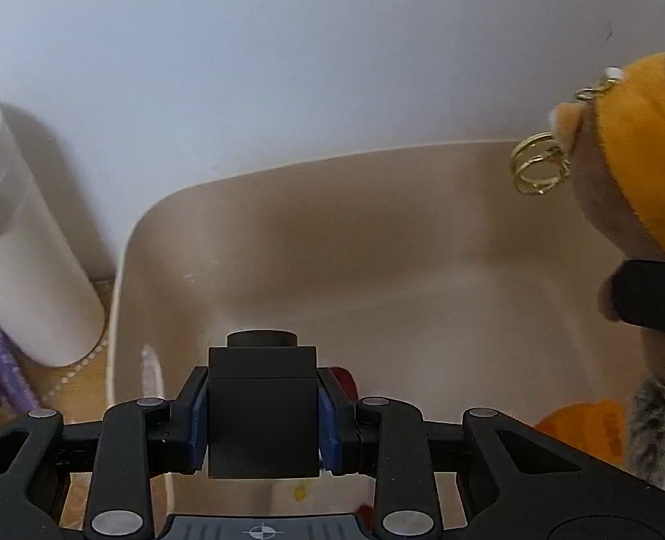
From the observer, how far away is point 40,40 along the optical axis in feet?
0.557

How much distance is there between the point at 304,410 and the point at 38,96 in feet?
0.612

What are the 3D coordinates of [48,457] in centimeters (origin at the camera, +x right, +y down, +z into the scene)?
(-5.0, 3.4, 7.3)

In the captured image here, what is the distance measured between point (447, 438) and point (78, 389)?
25.5cm

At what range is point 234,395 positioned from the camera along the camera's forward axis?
122 millimetres

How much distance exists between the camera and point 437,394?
0.941 feet

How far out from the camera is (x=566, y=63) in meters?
0.270

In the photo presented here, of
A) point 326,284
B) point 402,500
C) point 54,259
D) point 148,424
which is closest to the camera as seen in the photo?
point 402,500

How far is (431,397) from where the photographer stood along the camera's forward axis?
286 mm

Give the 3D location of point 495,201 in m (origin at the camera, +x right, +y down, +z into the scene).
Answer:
(0.098, -0.041, 0.282)

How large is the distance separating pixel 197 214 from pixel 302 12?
0.107 metres

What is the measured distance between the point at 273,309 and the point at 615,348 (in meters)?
0.227

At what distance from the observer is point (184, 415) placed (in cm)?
10.3

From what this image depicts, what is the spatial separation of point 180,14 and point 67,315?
170 mm

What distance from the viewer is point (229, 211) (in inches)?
9.15

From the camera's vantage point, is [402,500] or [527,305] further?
[527,305]

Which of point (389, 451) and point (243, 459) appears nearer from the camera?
point (389, 451)

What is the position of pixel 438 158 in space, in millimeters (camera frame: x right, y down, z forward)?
(56, -57, 249)

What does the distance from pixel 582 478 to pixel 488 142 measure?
0.693ft

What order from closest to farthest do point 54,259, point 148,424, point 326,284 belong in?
point 148,424, point 54,259, point 326,284

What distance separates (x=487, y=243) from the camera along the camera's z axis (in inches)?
12.01

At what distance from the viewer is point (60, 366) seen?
0.275 m

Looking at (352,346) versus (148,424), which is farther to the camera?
(352,346)
